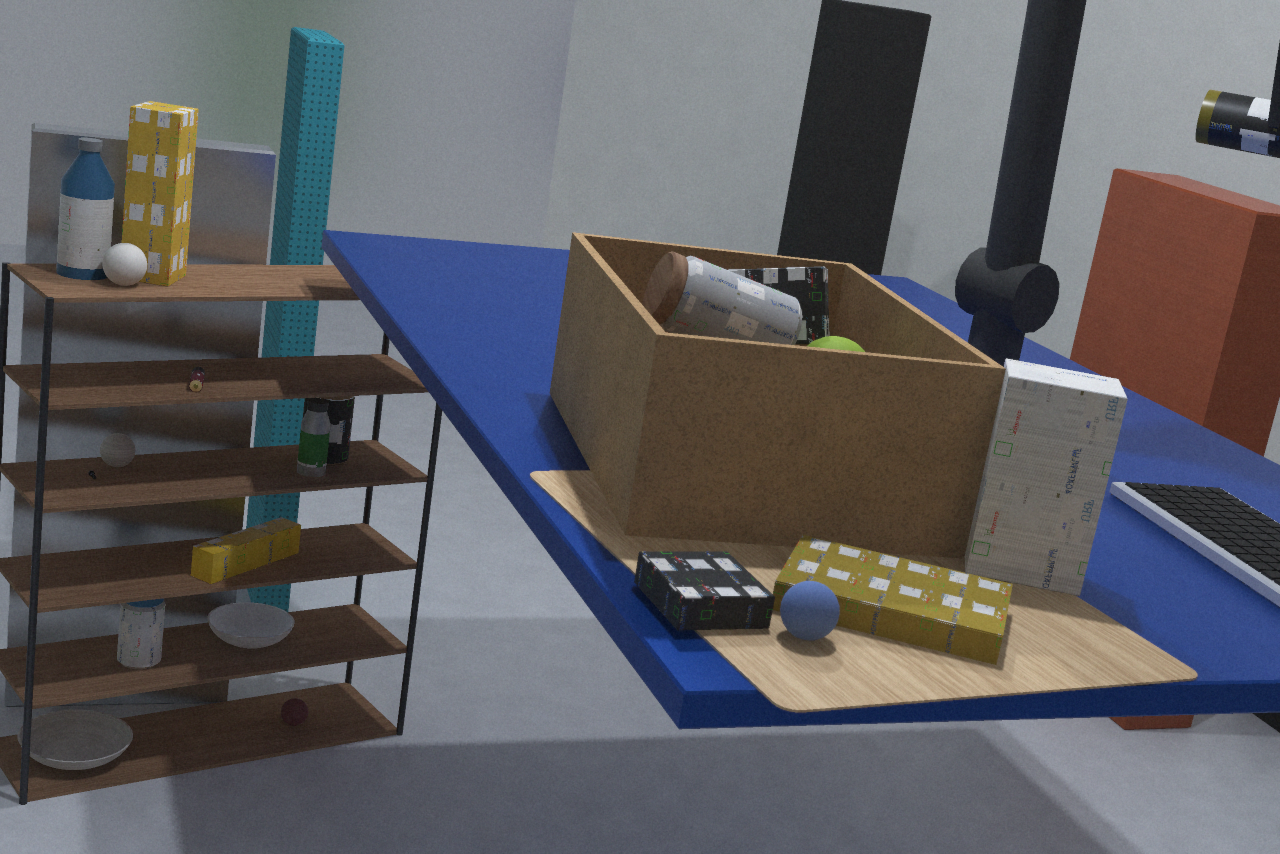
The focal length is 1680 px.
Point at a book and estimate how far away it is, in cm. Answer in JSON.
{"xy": [903, 598], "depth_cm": 126.4}
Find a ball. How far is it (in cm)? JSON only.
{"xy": [809, 610], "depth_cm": 119.6}
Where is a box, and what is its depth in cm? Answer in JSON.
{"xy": [1045, 476], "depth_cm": 137.4}
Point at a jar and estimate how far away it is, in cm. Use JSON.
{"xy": [718, 303], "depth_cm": 149.3}
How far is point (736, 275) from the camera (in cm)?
151.9
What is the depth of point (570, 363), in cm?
164.9
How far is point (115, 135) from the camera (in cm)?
236.7
